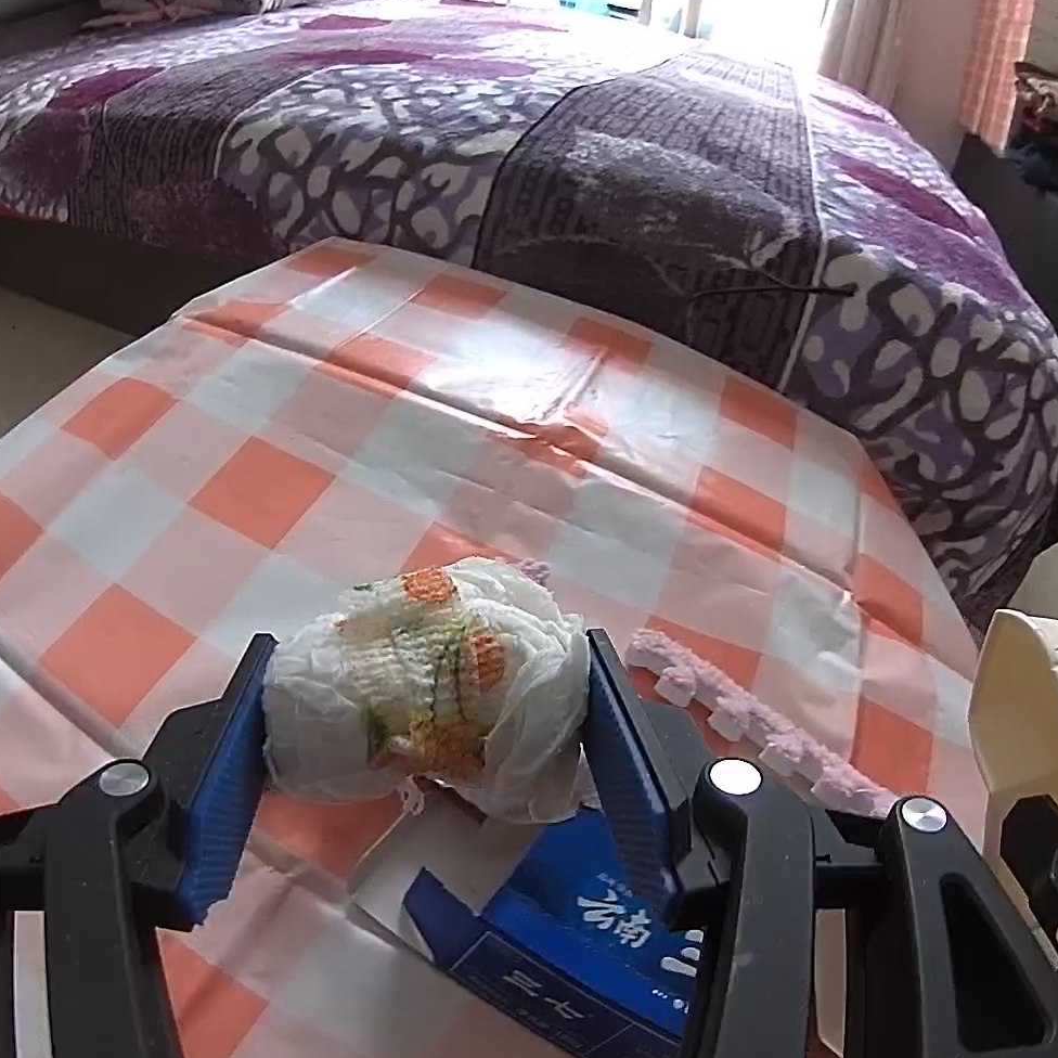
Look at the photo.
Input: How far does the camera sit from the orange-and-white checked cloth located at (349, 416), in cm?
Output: 36.4
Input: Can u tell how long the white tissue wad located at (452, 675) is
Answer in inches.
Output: 2.0
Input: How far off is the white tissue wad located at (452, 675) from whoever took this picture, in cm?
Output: 9.7
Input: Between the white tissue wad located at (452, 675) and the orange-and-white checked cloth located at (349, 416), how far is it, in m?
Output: 0.279
